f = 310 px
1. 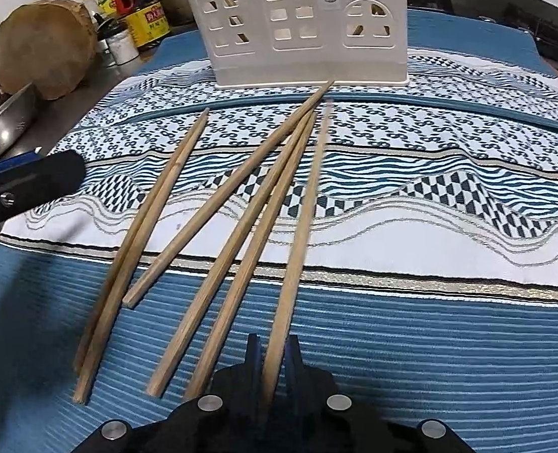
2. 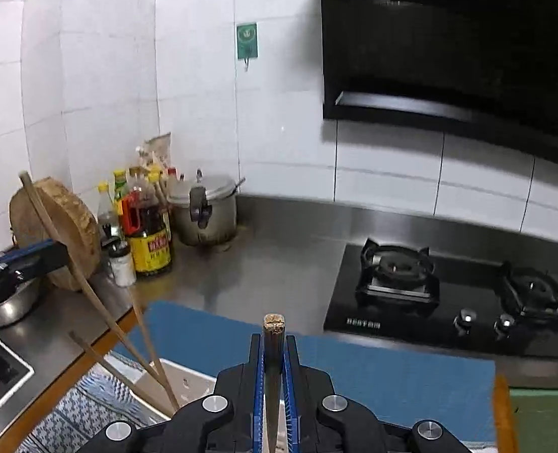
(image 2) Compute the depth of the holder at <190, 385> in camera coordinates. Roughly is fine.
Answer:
about 30 cm
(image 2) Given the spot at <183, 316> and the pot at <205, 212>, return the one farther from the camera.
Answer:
the pot at <205, 212>
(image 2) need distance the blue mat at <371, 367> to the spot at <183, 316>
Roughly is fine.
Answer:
about 37 cm
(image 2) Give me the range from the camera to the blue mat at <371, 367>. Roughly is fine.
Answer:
about 44 cm
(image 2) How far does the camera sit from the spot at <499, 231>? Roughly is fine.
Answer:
about 81 cm
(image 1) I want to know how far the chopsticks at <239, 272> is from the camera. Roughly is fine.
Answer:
about 15 cm
